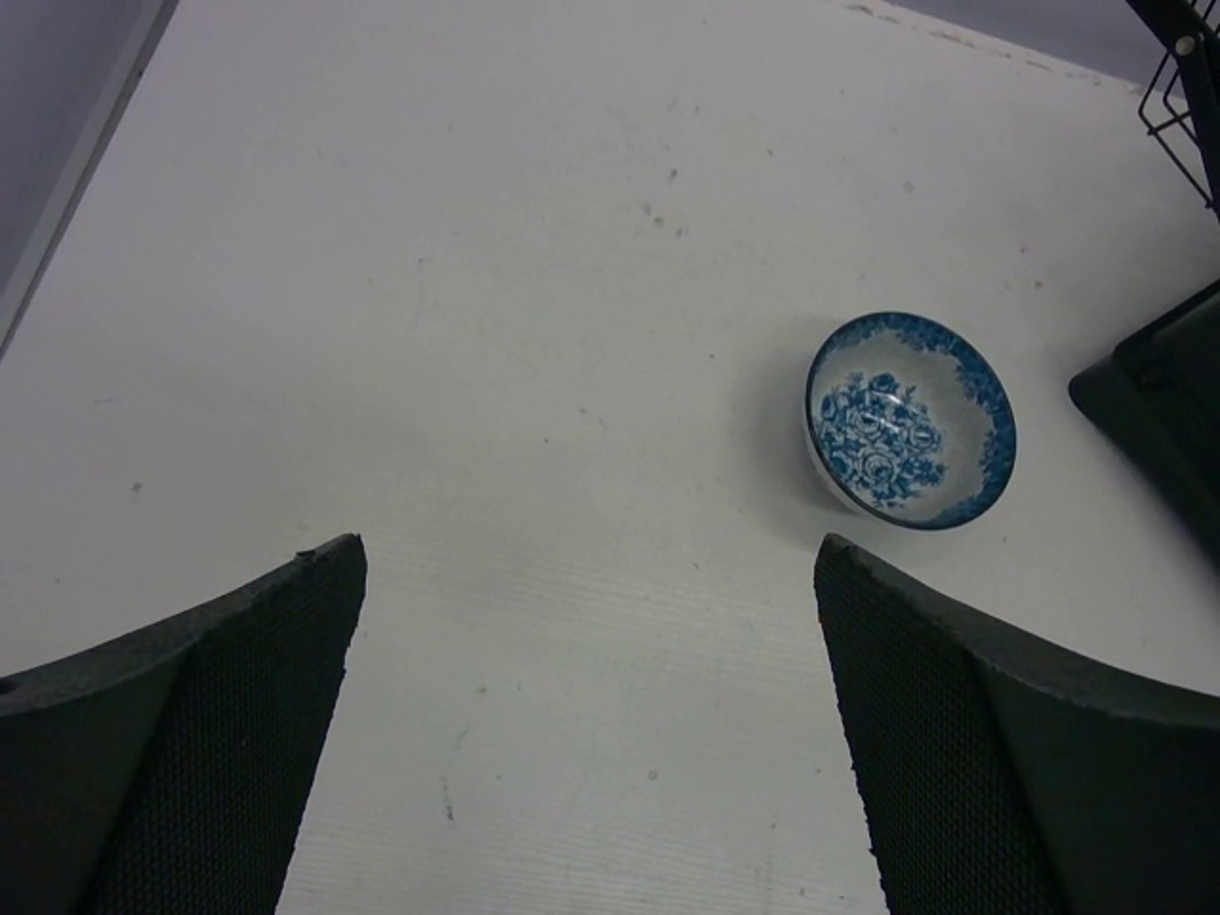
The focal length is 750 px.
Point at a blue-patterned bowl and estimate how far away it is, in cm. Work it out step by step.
Location: (908, 414)
Endpoints: (910, 315), (910, 527)
Apparent size = 527 - 315 = 212 px
Physical size ≈ 11.4 cm
Depth = focal length · physical size / apparent size = 750 · 11.4 / 212 = 40.3 cm
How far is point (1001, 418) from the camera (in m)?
0.39
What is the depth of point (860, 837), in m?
0.37
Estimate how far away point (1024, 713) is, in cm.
7.5
